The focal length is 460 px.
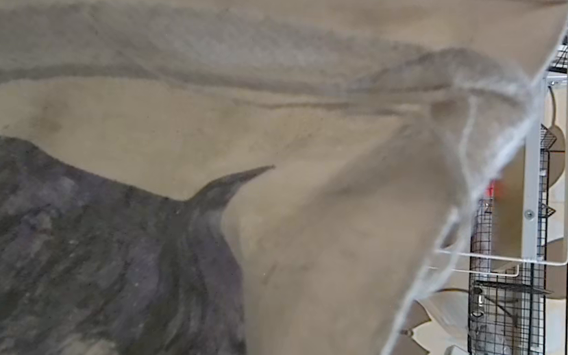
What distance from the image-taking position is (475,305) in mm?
751

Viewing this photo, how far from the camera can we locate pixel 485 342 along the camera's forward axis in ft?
2.496

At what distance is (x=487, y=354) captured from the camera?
2.453 feet

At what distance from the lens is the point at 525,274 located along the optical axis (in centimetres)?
76.0

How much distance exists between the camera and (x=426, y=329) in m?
0.854
